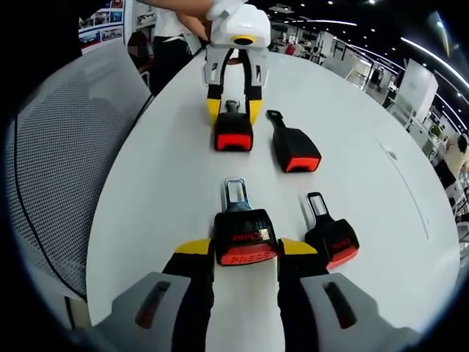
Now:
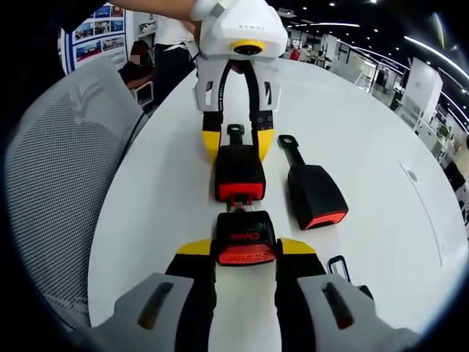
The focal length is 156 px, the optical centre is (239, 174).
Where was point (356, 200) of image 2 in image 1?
[333, 160]
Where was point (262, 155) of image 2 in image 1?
[253, 120]
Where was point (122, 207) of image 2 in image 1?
[134, 159]
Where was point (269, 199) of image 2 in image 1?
[257, 150]
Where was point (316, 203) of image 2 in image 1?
[294, 148]
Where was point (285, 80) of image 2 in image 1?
[277, 69]
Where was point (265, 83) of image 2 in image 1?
[256, 66]
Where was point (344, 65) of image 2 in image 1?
[339, 62]
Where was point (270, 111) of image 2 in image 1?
[260, 87]
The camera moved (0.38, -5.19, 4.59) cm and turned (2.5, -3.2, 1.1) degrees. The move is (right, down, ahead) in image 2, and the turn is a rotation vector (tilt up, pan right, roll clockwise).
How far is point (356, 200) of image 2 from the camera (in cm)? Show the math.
In image 1: (333, 160)
Lens distortion: too large to triangulate
Depth ~ 16.8 cm
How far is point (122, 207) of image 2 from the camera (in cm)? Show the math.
In image 1: (134, 159)
Lens distortion: too large to triangulate
Depth ~ 15.2 cm
